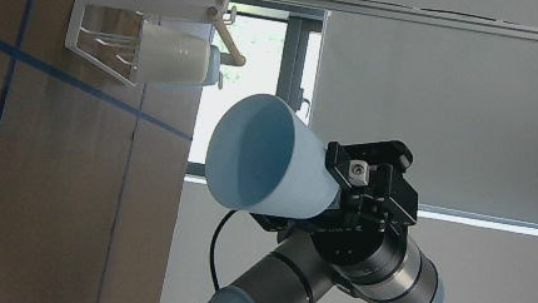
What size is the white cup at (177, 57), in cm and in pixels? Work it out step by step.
True span ~ 8.5 cm
Opposite edges: (137, 51), (208, 62)
Apparent span = sqrt((208 - 137)**2 + (62 - 51)**2) = 72 px
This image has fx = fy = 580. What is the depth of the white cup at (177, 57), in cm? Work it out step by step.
Depth = focal length * true span / apparent span = 580 * 8.5 / 72 = 68.5 cm
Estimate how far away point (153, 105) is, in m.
1.06
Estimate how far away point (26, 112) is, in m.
0.64
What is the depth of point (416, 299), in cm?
61.7
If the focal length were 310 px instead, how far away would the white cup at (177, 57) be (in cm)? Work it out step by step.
Depth = focal length * true span / apparent span = 310 * 8.5 / 72 = 36.6 cm
